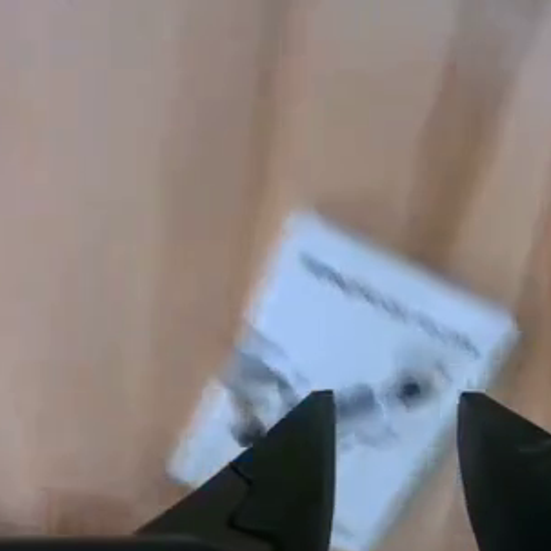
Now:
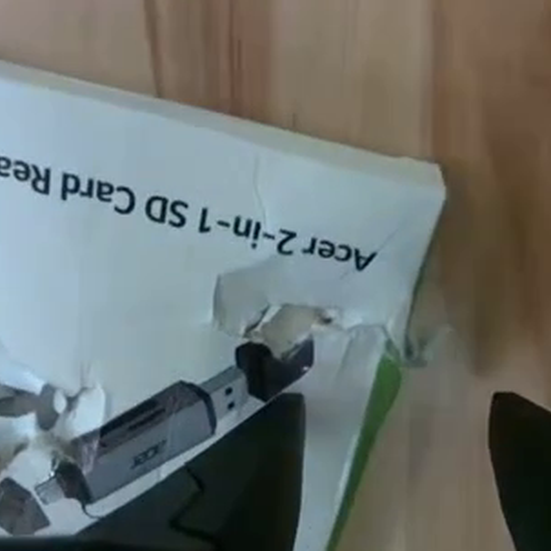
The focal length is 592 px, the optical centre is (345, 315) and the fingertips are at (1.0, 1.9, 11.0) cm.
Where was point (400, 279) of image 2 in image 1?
[484, 366]
